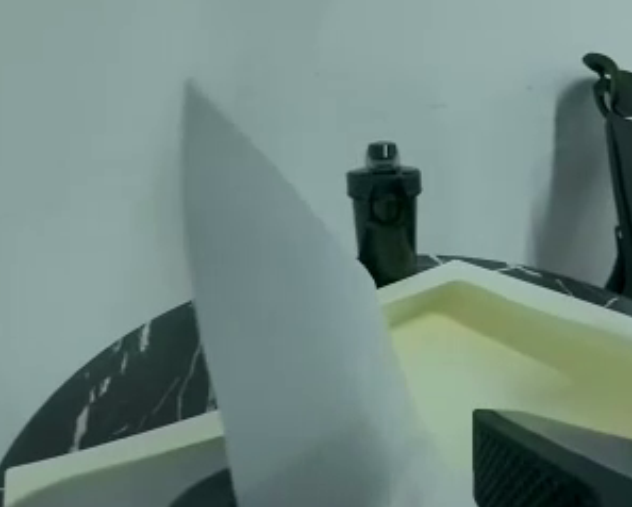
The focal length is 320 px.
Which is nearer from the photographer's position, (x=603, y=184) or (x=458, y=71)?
(x=458, y=71)

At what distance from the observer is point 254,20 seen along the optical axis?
0.607m

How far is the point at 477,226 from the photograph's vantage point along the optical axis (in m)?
0.820

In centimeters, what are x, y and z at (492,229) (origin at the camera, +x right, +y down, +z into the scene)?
(50.4, -7.6, 82.9)

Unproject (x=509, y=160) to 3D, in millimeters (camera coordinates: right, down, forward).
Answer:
(527, -271, 770)

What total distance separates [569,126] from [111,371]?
1224mm

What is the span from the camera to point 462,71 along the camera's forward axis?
2.234 feet

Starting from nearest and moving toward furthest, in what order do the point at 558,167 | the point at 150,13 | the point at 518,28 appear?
the point at 150,13 < the point at 518,28 < the point at 558,167

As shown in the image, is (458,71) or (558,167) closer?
(458,71)

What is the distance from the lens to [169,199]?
0.702m

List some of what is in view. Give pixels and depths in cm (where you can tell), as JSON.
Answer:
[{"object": "sheet", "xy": [288, 361]}, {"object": "folder", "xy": [533, 352], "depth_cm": 29.2}]

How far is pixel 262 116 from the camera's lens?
2.212 ft

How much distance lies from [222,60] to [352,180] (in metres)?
0.475

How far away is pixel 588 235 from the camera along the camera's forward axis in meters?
0.890

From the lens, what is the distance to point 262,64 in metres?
0.640

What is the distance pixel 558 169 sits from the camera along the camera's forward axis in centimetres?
79.4

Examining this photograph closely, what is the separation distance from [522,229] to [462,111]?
413mm

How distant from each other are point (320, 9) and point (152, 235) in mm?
604
